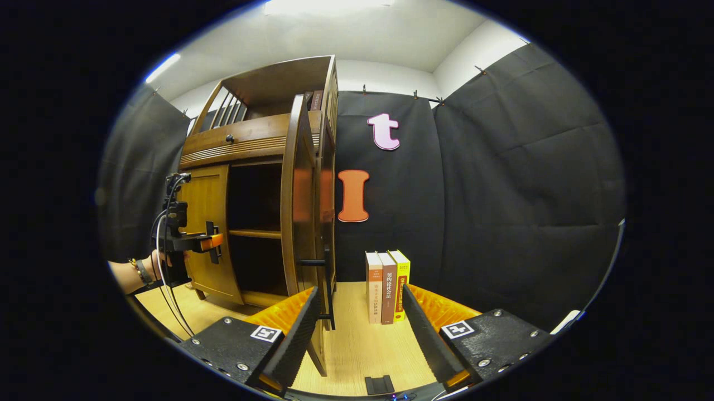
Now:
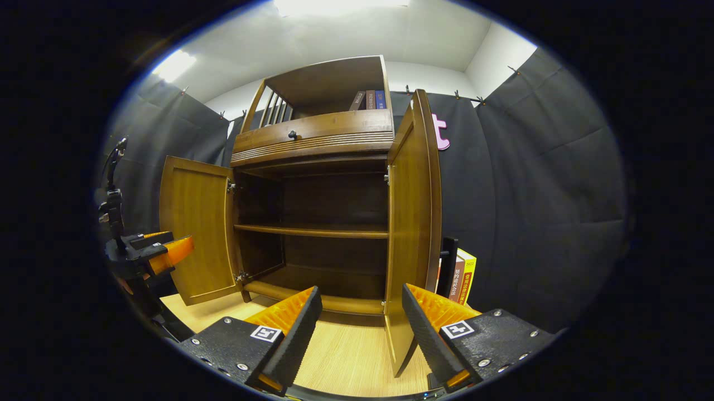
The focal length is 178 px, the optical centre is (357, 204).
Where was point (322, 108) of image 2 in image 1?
[274, 108]
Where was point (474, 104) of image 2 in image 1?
[432, 105]
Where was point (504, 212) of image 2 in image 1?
[455, 214]
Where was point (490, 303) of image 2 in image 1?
hidden
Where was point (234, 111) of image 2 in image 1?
[196, 108]
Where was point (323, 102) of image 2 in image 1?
[276, 101]
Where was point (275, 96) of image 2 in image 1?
[230, 96]
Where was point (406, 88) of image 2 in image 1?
[363, 87]
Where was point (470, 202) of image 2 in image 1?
[417, 203]
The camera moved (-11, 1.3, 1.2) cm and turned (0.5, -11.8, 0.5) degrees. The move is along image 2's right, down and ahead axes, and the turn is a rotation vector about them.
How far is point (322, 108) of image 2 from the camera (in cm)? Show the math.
Match in image 1: (274, 108)
Lens distortion: too large to triangulate
Estimated depth ≈ 91.7 cm
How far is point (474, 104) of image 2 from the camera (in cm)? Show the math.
Match in image 1: (432, 105)
Lens distortion: too large to triangulate
Estimated depth ≈ 93.6 cm
